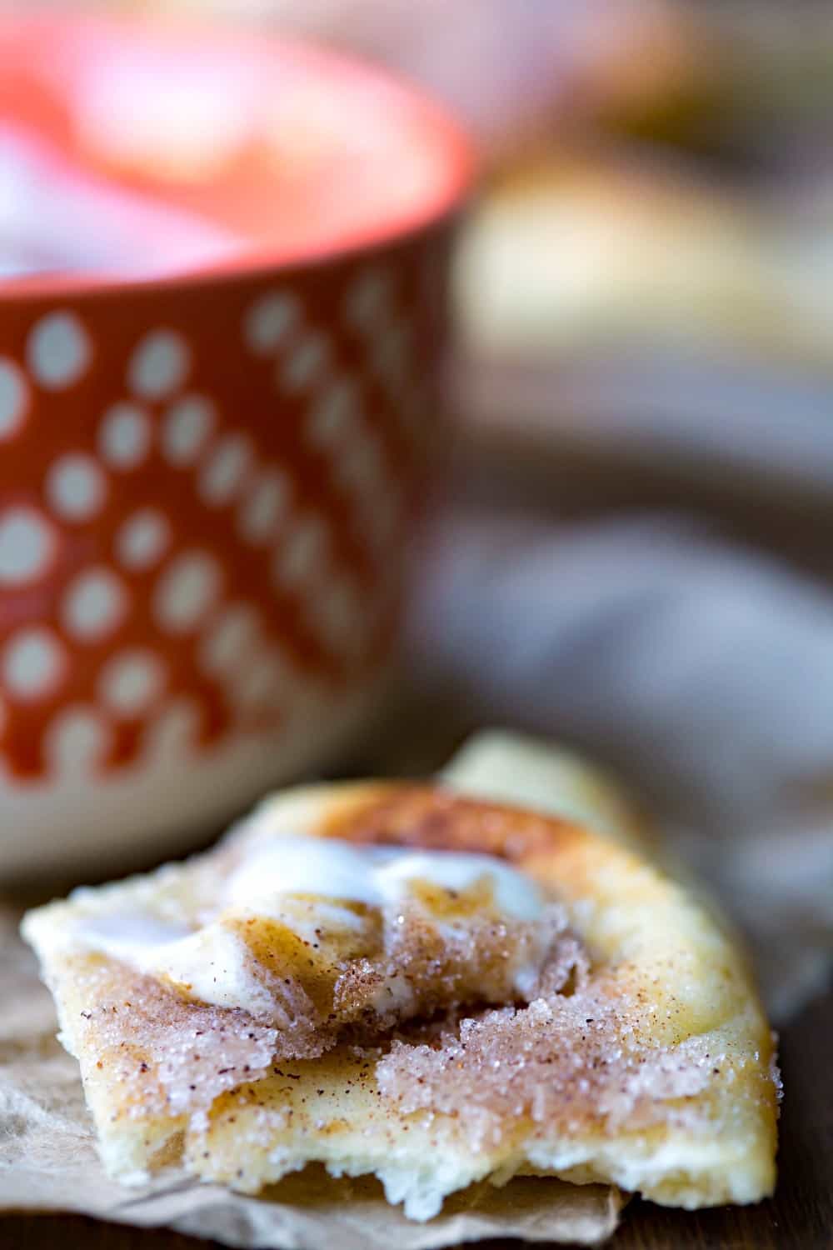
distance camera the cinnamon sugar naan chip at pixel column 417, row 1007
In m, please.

0.203 metres.

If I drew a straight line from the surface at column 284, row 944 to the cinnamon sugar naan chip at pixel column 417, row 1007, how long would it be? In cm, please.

1.5 centimetres.

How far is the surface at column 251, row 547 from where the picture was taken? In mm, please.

247 millimetres.

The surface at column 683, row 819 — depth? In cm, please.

27.7 centimetres.

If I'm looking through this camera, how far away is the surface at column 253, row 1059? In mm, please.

192 millimetres.

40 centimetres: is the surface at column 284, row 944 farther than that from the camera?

No.

